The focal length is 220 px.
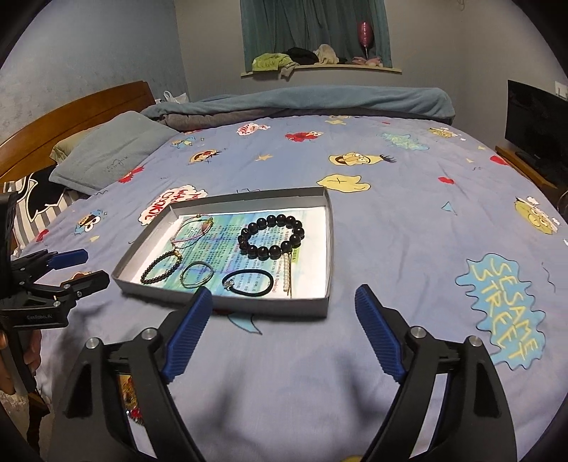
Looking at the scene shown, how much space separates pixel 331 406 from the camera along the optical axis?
12.0cm

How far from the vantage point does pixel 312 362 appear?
0.513 feet

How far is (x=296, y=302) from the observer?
0.180 meters

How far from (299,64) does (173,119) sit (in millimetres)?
1423

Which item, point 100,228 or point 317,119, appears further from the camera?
point 317,119

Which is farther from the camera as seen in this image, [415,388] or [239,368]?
[239,368]

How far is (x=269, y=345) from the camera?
0.177m

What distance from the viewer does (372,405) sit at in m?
0.114

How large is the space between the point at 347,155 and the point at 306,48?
7.818 feet

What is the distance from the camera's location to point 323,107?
0.945 m

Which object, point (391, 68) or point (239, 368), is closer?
point (239, 368)

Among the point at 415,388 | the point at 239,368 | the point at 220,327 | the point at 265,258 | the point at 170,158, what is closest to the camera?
the point at 415,388

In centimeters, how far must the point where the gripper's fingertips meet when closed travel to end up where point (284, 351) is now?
7.7

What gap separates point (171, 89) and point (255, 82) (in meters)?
0.867

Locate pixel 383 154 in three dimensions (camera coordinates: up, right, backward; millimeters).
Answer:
(200, 261, -487)

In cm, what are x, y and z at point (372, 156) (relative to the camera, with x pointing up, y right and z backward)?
(18.7, 22.4, -48.1)

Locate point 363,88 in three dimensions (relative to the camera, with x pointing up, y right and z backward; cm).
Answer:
(74.9, 42.7, -89.3)

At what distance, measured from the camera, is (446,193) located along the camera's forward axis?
1.040 ft

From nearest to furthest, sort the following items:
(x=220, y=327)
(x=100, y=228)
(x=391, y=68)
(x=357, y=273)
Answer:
(x=220, y=327) → (x=357, y=273) → (x=100, y=228) → (x=391, y=68)

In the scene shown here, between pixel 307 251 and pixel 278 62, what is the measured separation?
2.152 m

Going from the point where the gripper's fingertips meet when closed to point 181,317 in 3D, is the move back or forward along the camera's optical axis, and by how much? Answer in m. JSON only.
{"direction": "back", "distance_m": 0.049}

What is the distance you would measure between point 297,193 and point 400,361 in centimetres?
29.1

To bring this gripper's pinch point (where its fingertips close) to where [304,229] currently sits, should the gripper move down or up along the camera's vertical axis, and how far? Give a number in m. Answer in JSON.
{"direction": "up", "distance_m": 0.042}

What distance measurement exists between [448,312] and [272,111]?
1123 mm

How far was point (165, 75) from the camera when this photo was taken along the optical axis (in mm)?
1481

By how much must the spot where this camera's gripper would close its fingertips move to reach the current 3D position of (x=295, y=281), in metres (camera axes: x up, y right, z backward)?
(-0.016, 0.014, -0.105)

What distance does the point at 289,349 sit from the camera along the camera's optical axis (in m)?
0.170
